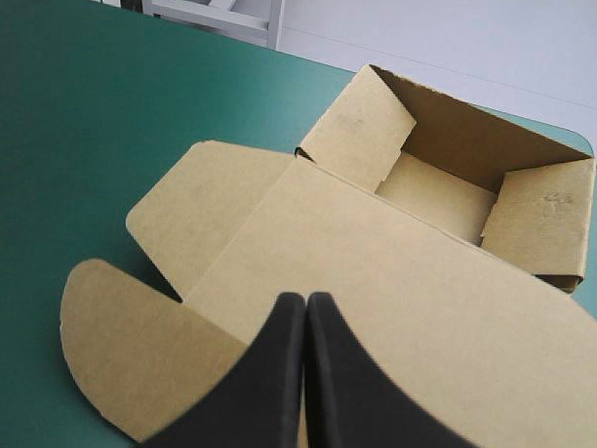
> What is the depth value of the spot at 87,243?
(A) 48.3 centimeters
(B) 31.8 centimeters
A
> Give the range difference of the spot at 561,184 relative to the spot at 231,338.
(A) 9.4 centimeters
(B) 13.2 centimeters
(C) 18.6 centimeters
B
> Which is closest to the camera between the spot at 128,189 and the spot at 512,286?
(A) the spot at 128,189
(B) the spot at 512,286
B
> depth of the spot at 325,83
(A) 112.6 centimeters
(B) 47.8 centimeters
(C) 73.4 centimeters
C
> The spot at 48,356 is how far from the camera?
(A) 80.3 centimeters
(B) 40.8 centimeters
B
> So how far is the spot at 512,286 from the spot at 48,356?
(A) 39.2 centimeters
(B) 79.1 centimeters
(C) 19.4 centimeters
A
